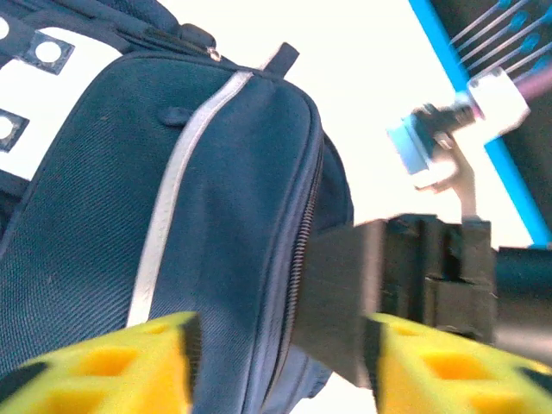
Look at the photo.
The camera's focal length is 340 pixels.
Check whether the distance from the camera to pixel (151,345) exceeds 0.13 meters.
No.
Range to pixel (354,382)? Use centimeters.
Around 11.2 centimeters.
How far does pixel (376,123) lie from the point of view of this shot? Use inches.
Around 17.7 inches.
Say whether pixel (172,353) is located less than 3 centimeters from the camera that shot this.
No.
